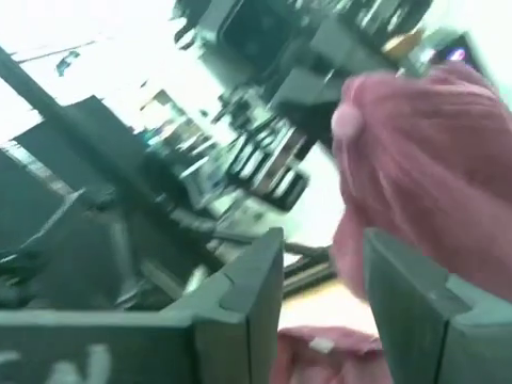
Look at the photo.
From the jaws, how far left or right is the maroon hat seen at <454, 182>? right: 53 mm
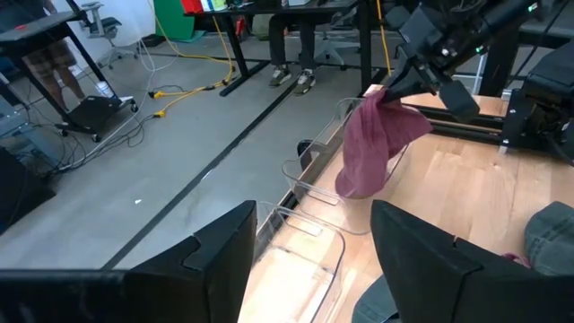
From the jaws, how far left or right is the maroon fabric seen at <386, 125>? right: 138 mm
